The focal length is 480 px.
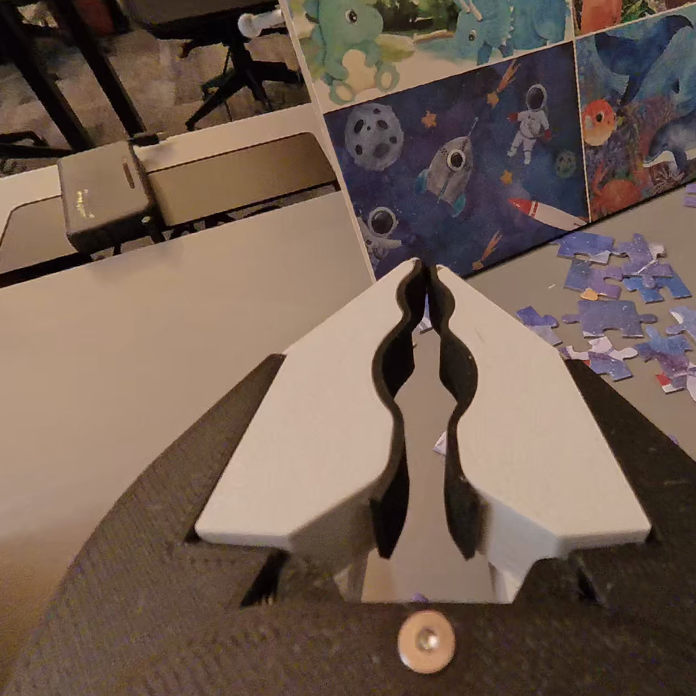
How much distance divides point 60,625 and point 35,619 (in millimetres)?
190

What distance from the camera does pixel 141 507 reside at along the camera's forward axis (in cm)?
7.6

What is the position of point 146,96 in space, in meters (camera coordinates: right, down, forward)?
(-0.963, -1.272, 2.541)

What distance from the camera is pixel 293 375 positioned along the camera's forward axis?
95 millimetres

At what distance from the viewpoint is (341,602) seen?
0.197ft

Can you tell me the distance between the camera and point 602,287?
25.5cm

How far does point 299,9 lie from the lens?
206 mm

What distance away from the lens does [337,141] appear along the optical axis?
0.23m

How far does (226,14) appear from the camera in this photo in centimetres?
23.1

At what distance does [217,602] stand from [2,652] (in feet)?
0.66

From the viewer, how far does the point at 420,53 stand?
22.3 cm

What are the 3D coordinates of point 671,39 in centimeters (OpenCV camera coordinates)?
(19.8, -18.9, 24.7)

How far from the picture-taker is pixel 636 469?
0.222 feet

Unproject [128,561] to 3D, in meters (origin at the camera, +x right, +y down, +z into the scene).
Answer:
(-0.026, 0.027, 0.069)
